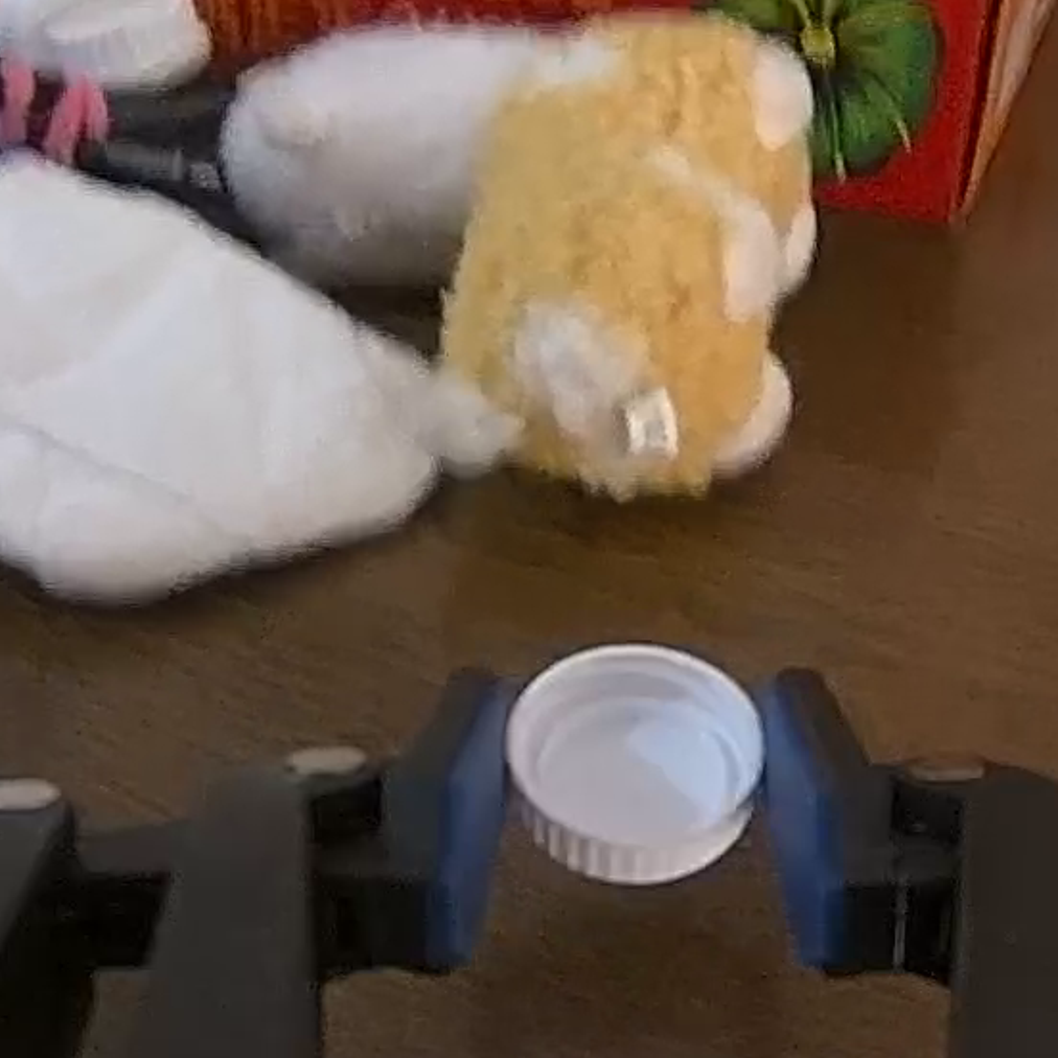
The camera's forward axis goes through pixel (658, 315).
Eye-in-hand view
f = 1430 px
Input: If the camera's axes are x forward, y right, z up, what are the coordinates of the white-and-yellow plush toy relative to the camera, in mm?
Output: (225, 2, 22)
